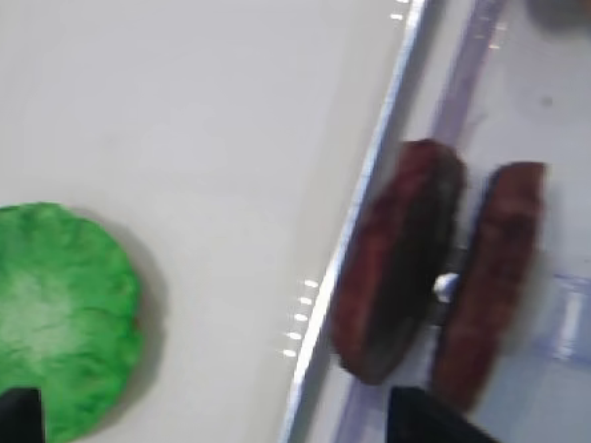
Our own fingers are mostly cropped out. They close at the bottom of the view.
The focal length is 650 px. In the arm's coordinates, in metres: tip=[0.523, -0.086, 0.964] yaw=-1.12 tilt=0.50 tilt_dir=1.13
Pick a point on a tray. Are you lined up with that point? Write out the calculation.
Tray: pixel (206, 127)
Where the gripper would land: (339, 354)
Error right in the picture ~ -0.064 m
Error up in the picture ~ 0.108 m
Picture right, in the arm's axes = (cos(yaw), sin(yaw)) = (cos(-1.12), sin(-1.12)) = (0.436, -0.900)
Picture up, in the arm's axes = (-sin(yaw), cos(yaw)) = (0.900, 0.436)
Move = error right * picture right + error up * picture up = -0.064 * (0.436, -0.900) + 0.108 * (0.900, 0.436) = (0.069, 0.105) m
Goal = tip + move = (0.523, -0.086) + (0.069, 0.105) = (0.592, 0.019) m
Distance to move = sqrt(0.069**2 + 0.105**2) = 0.126 m
Lined up (within 0.02 m)? 0.126 >= 0.02, so no
